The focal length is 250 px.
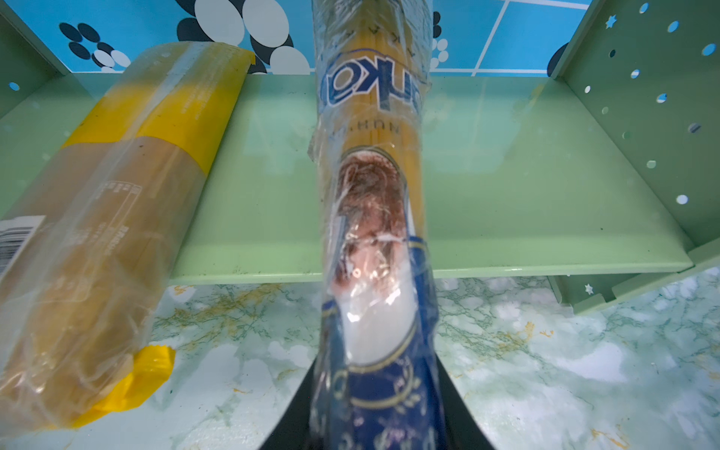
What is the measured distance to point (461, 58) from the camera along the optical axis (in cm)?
36.7

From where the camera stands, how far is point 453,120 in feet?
0.720

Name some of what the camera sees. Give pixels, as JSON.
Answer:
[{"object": "yellow-topped clear bag", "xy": [116, 203]}]

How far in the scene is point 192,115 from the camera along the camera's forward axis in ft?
0.542

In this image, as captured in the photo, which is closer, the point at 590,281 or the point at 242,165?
the point at 242,165

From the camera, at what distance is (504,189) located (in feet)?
0.588

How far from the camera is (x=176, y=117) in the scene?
0.517ft

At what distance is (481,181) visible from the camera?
18.3 cm

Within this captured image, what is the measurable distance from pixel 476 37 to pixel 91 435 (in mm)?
546

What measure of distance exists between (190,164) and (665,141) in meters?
0.312

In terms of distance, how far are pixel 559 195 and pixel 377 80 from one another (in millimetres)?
158

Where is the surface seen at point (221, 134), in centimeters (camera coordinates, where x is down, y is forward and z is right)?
(-5.2, 18.8, -11.5)

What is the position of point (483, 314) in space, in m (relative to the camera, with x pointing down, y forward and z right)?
(0.100, 0.253, 0.108)

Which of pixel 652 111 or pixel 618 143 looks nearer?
pixel 652 111

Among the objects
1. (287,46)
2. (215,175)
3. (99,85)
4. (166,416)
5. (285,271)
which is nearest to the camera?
(285,271)

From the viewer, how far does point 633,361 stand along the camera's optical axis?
233 millimetres

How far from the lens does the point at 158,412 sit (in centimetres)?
20.6

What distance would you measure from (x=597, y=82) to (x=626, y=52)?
0.028m
